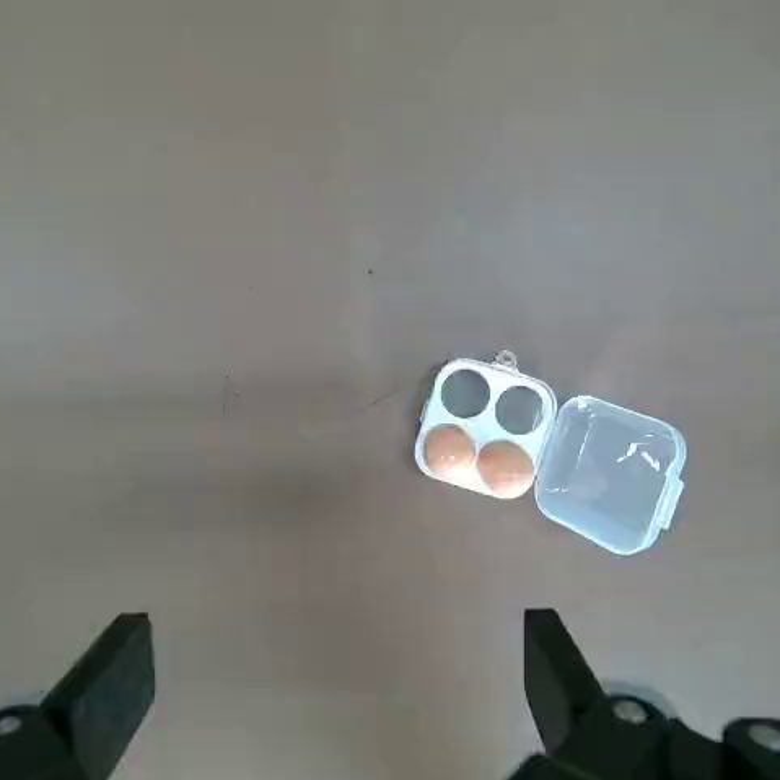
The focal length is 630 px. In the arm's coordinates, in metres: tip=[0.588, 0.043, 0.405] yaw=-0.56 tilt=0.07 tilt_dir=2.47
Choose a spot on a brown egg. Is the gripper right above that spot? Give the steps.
Brown egg: at (503, 464)
Going straight down, the gripper lands at: (400, 406)
Offset right in the picture ~ 0.082 m
Offset up in the picture ~ -0.037 m
Picture right, in the arm's axes = (cos(yaw), sin(yaw)) = (cos(-0.56), sin(-0.56)) = (0.847, -0.531)
Picture up, in the arm's axes = (-sin(yaw), cos(yaw)) = (0.531, 0.847)
Move = offset right * picture right + offset up * picture up = 0.082 * (0.847, -0.531) + (-0.037) * (0.531, 0.847) = (0.050, -0.075) m
Target = tip + move = (0.588, 0.043) + (0.050, -0.075) = (0.638, -0.032) m
Distance to move = sqrt(0.050**2 + (-0.075)**2) = 0.090 m
Lined up (within 0.02 m)? 0.090 >= 0.02, so no
